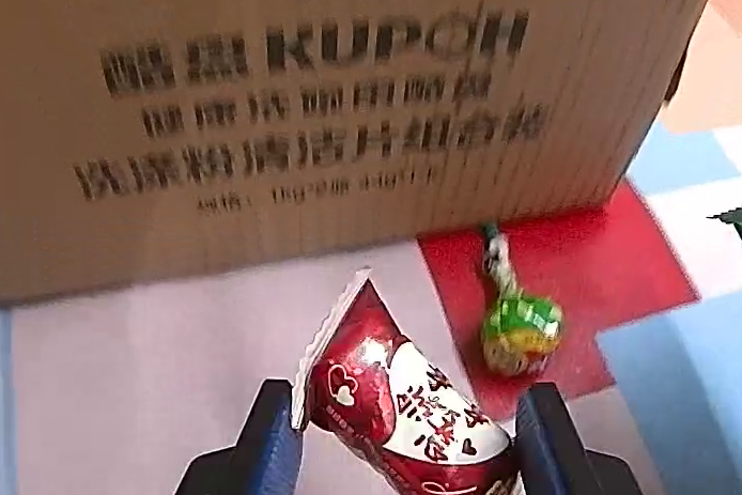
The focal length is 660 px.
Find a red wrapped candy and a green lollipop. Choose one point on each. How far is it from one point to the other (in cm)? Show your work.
Red wrapped candy: at (404, 431), depth ≈ 10.8 cm
Green lollipop: at (520, 324), depth ≈ 18.9 cm
Offset in the image plane ≈ 3.4 cm
Depth offset = 18.9 − 10.8 = 8.1 cm
Distance = √(offset in the image plane² + depth offset²) = √(3.4² + 8.1²) = 8.8 cm
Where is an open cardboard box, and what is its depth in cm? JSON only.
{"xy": [288, 19], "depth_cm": 13.6}
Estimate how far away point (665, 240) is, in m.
0.241
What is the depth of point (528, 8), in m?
0.151
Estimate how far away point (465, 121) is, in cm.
17.9
